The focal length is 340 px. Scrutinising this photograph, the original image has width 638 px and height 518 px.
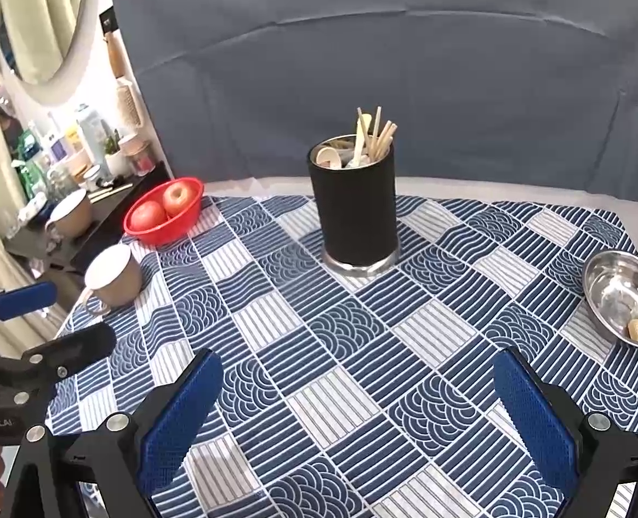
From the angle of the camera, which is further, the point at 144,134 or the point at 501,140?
the point at 144,134

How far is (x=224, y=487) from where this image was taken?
0.913 feet

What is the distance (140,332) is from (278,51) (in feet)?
1.634

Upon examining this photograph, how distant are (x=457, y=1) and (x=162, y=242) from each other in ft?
2.083

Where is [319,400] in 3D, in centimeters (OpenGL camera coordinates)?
(-0.1, -15.0, -33.7)

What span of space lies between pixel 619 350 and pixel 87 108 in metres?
1.144

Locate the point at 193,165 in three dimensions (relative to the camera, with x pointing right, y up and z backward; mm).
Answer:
(-297, 215, -729)

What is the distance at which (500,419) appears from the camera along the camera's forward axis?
27.5 centimetres

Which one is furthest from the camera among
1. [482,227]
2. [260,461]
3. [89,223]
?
[89,223]

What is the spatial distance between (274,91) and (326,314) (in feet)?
1.306

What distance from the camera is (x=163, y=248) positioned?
0.589 m

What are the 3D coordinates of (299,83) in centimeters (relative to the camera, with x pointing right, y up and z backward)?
(-3.9, 29.9, -52.1)

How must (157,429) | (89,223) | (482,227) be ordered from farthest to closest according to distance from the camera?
(89,223) → (482,227) → (157,429)

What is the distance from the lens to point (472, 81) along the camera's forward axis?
42.8 cm

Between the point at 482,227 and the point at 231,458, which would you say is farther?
the point at 482,227

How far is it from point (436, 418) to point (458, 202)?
0.367 m

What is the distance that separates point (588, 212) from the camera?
1.485 ft

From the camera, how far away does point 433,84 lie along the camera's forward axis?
0.455 meters

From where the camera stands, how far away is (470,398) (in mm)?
301

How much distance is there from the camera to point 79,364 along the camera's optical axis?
4.65 inches

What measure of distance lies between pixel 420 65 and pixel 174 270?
0.506m

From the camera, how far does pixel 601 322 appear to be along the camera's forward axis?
274mm

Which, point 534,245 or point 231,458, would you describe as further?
point 534,245
